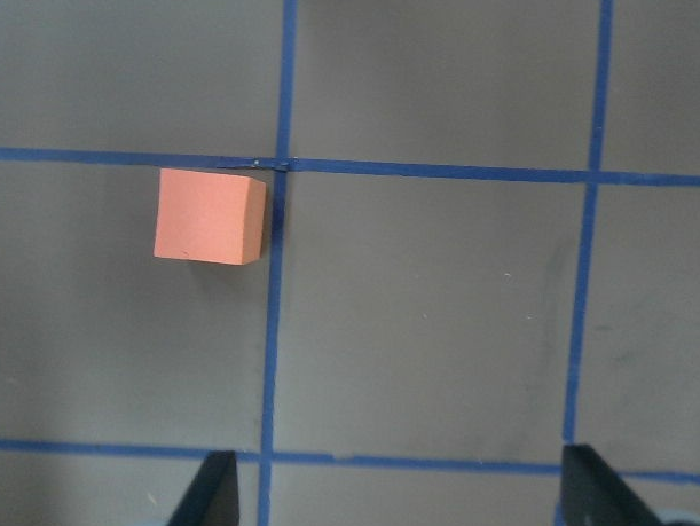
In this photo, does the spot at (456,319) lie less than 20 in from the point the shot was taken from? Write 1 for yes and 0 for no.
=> 1
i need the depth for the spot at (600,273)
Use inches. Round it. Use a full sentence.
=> From the viewpoint of this photo, the spot at (600,273) is 16 in away.
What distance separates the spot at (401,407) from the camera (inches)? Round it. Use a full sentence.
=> In this image, the depth of the spot at (401,407) is roughly 17 in.
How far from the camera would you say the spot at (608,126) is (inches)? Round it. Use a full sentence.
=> From the viewpoint of this photo, the spot at (608,126) is 16 in away.
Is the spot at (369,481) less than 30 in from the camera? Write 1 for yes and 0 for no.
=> 1
